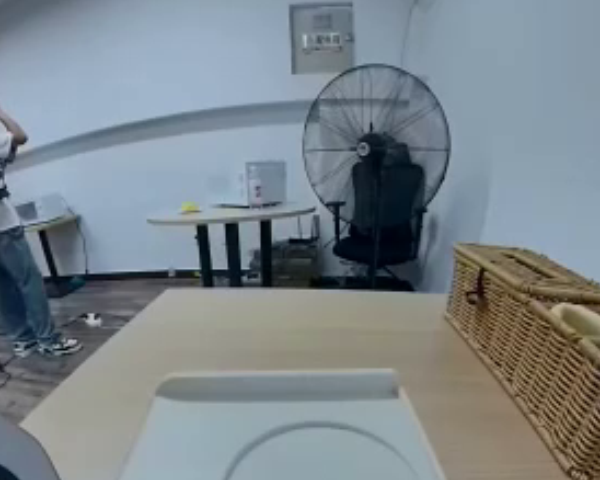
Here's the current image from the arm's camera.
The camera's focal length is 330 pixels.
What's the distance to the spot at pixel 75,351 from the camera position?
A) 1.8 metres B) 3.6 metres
A) 1.8 metres
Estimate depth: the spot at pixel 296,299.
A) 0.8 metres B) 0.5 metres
B) 0.5 metres
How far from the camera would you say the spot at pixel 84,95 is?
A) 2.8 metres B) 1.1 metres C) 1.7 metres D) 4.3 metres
A) 2.8 metres
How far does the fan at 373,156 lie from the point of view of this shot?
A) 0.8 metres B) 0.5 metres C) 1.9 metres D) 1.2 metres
C) 1.9 metres
